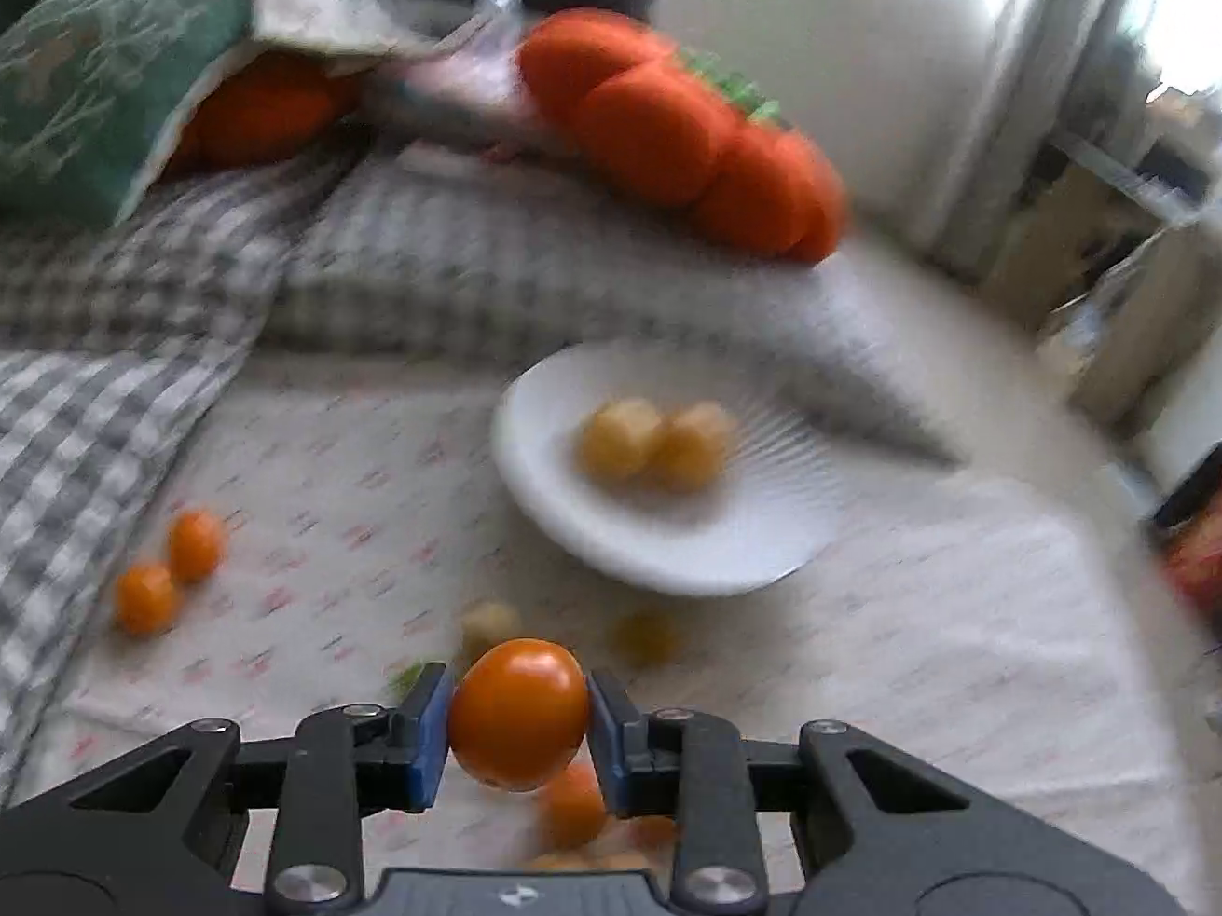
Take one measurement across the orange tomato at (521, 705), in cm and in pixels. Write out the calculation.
True size ≈ 3.2 cm
Opposite edges: (501, 789), (538, 639)
Size in the image = √((538 − 501)² + (789 − 639)²) = 154 px
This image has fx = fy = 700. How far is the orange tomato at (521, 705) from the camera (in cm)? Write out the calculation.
Depth = focal length × true size ÷ size in the image = 700 × 3.2 ÷ 154 = 14.5 cm
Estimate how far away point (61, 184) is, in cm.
38.9
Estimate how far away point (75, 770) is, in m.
0.264
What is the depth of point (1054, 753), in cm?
36.5
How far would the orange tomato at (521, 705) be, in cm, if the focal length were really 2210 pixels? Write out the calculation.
Depth = focal length × true size ÷ size in the image = 2210 × 3.2 ÷ 154 = 45.9 cm
